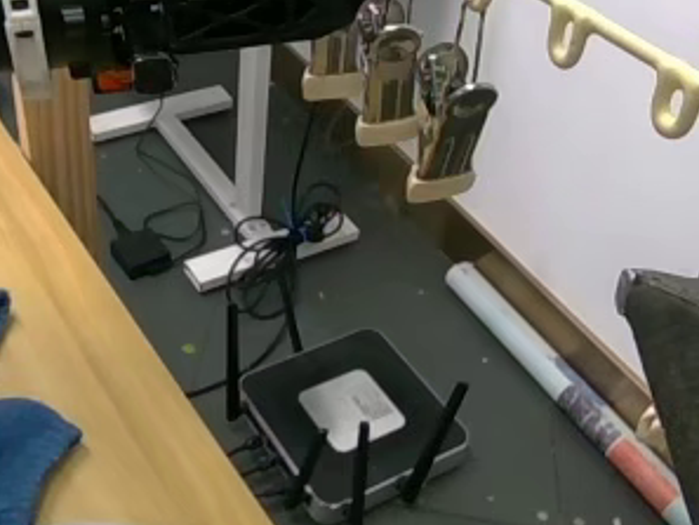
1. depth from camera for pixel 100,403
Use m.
Maybe 0.443 m.
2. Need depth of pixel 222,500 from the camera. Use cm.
I'd say 40.8 cm.
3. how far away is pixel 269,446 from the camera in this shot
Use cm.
That's 115.5 cm.
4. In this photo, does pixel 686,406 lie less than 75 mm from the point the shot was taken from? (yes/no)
no
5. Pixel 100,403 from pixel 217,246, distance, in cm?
roughly 102.5 cm
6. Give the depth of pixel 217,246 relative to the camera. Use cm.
146.0 cm, roughly.
